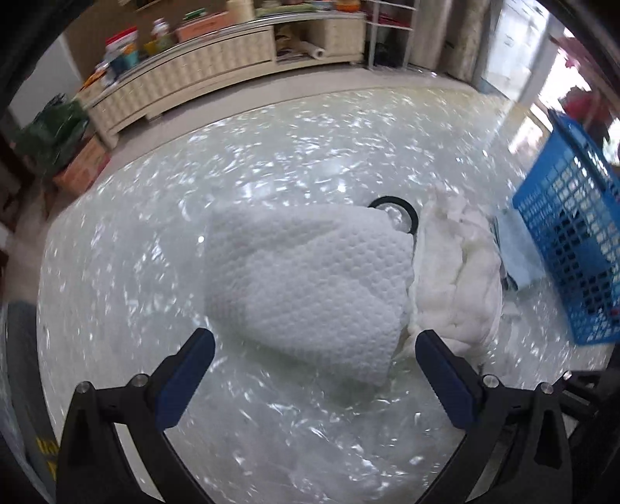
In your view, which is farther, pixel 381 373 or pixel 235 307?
pixel 235 307

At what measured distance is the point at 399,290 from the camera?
116 mm

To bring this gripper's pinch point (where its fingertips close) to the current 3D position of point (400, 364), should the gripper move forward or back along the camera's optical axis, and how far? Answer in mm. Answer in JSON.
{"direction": "forward", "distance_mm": 25}

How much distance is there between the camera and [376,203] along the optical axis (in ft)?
0.668

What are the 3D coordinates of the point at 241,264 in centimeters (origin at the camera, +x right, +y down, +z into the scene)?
(-4.1, 0.3, 13.3)

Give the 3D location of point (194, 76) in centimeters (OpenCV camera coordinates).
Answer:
(-64.9, -100.4, 89.4)

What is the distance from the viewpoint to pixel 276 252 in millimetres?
130

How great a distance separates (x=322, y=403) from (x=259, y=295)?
0.299ft

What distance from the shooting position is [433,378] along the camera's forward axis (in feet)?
0.279

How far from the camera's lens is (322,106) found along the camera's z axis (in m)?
0.275

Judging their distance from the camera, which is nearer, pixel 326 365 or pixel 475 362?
pixel 326 365

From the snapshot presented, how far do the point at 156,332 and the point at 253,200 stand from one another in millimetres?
150

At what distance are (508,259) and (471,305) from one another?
84mm

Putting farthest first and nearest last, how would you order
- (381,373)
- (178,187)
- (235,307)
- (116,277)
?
(178,187) > (116,277) > (235,307) > (381,373)

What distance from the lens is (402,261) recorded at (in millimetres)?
119

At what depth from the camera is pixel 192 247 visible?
196 mm

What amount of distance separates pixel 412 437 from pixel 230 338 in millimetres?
161

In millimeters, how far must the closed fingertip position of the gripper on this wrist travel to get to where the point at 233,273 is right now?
53

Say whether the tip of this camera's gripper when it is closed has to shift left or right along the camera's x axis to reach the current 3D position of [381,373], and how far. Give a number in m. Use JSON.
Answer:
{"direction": "right", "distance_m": 0.037}

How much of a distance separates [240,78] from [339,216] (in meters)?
1.420

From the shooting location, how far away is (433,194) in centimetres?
21.1

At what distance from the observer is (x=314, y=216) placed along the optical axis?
0.428 feet

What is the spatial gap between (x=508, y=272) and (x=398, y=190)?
0.136 m

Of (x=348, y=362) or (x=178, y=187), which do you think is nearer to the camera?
(x=348, y=362)

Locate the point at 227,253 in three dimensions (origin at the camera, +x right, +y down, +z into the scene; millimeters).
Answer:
(-51, -4, 137)

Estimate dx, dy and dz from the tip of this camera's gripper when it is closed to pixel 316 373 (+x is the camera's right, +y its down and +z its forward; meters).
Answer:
(0.003, 0.046, 0.025)

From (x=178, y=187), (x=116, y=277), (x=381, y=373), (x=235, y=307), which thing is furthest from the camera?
(x=178, y=187)
